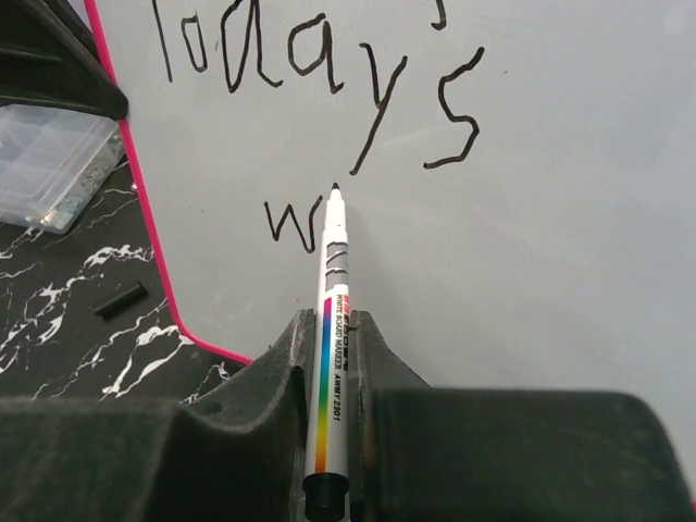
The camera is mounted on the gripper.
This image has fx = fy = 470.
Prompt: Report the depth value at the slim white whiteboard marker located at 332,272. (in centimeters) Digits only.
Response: 16

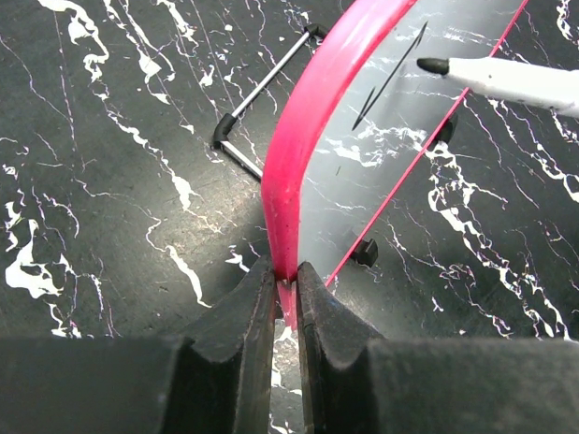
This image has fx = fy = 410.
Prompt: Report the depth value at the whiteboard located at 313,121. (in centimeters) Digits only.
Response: 6

